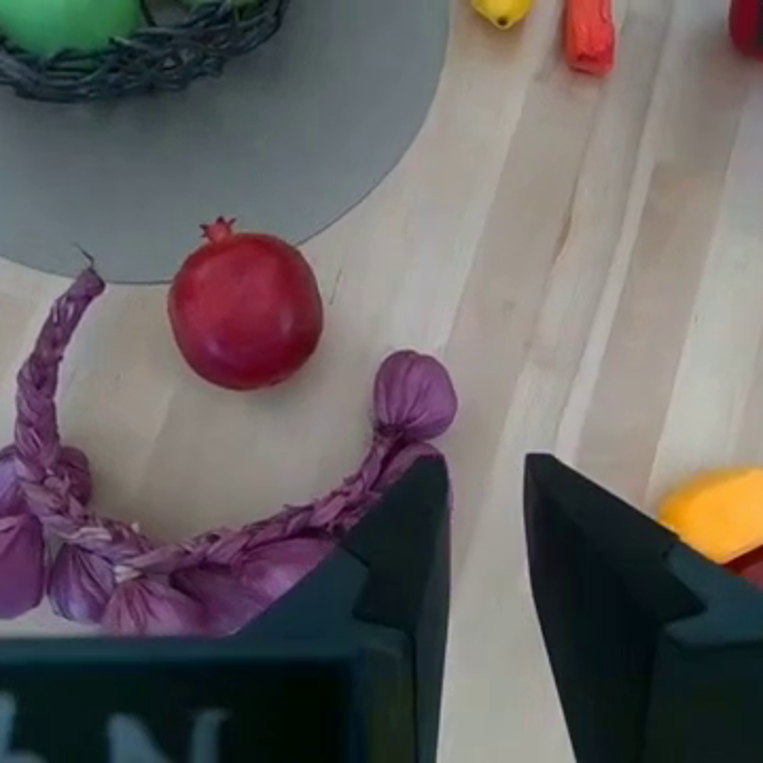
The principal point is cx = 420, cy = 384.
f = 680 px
Work out the vector from the gripper's fingertips to the pomegranate, giving x, y, z in inches along the camera axes x forward, y right, z down.
(8.8, -3.8, -2.1)
